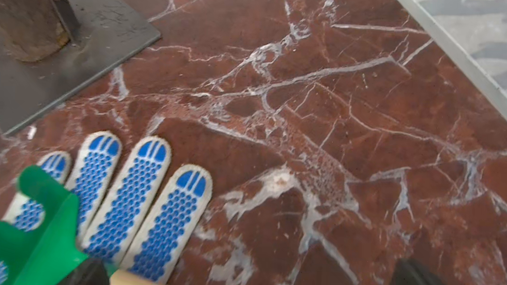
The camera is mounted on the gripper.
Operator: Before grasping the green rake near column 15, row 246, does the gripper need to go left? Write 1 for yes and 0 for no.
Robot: 1
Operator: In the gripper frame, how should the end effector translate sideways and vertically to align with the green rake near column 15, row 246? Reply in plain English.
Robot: Move the gripper 12.5 cm left and 5.0 cm down.
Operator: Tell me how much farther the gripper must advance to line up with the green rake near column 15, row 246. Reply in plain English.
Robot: 4.7 cm or so.
